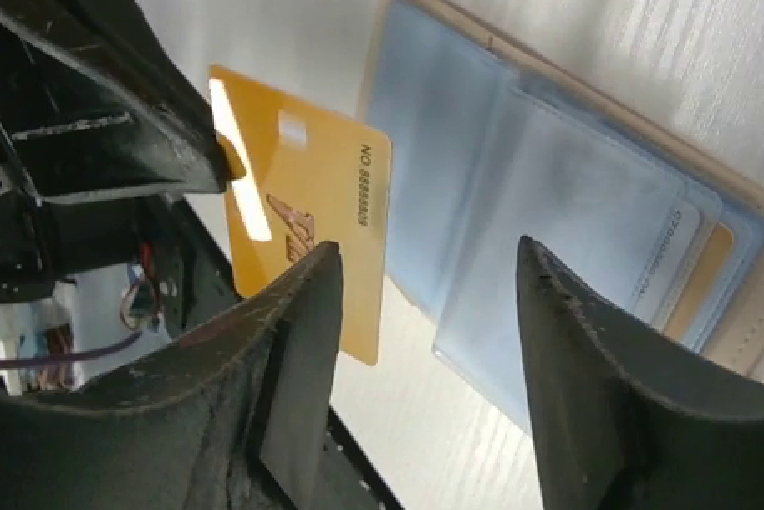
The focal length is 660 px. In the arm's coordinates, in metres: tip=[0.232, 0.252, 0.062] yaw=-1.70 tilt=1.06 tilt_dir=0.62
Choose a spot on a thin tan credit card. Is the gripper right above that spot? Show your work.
Thin tan credit card: at (719, 244)
Spot straight below the gripper: (556, 224)
Error right in the picture ≈ 0.045 m
Error up in the picture ≈ 0.004 m
Picture right, in the arm's axes = (cos(yaw), sin(yaw)) = (cos(-1.70), sin(-1.70)) = (-0.129, -0.992)
Picture up, in the arm's axes = (-sin(yaw), cos(yaw)) = (0.992, -0.129)
Move = error right × picture right + error up × picture up = 0.045 × (-0.129, -0.992) + 0.004 × (0.992, -0.129) = (-0.002, -0.045) m
Goal = tip + move = (0.232, 0.252) + (-0.002, -0.045) = (0.230, 0.207) m
Distance to move = √((-0.002)² + (-0.045)²) = 0.045 m
Lined up (within 0.02 m)? 0.045 ≥ 0.02, so no
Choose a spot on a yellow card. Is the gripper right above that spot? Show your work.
Yellow card: at (310, 169)
Spot straight below the gripper: (556, 224)
Error right in the picture ≈ -0.033 m
Error up in the picture ≈ 0.016 m
Picture right, in the arm's axes = (cos(yaw), sin(yaw)) = (cos(-1.70), sin(-1.70)) = (-0.129, -0.992)
Picture up, in the arm's axes = (-sin(yaw), cos(yaw)) = (0.992, -0.129)
Move = error right × picture right + error up × picture up = -0.033 × (-0.129, -0.992) + 0.016 × (0.992, -0.129) = (0.020, 0.031) m
Goal = tip + move = (0.232, 0.252) + (0.020, 0.031) = (0.252, 0.283) m
Distance to move = √(0.020² + 0.031²) = 0.037 m
Lined up (within 0.02 m)? 0.037 ≥ 0.02, so no
